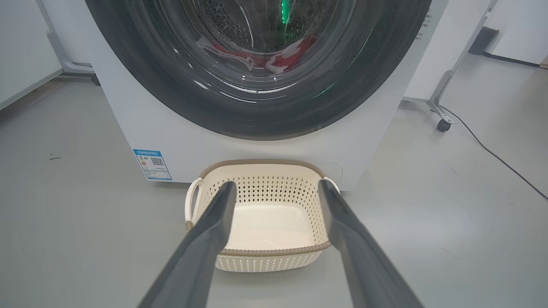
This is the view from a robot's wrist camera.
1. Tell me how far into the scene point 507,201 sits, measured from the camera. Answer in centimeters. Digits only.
65.5
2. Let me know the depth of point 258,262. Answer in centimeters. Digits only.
34.8
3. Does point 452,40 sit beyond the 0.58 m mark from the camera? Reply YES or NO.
YES.
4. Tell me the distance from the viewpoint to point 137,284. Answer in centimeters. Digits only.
35.5
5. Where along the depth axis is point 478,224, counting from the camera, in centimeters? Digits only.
56.7
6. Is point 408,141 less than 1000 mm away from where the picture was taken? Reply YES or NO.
YES.
